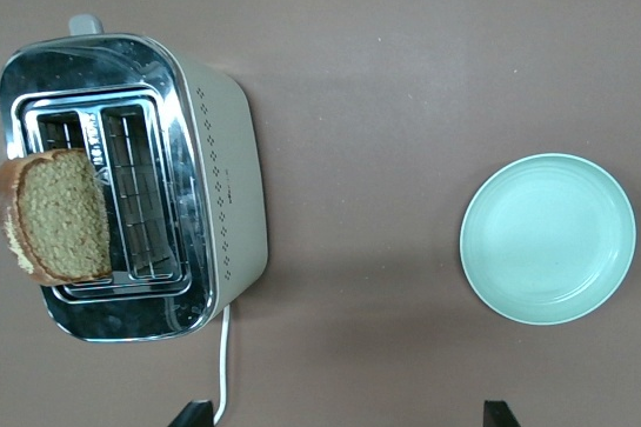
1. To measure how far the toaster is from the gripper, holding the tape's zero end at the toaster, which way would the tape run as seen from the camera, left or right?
right
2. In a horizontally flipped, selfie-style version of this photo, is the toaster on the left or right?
right
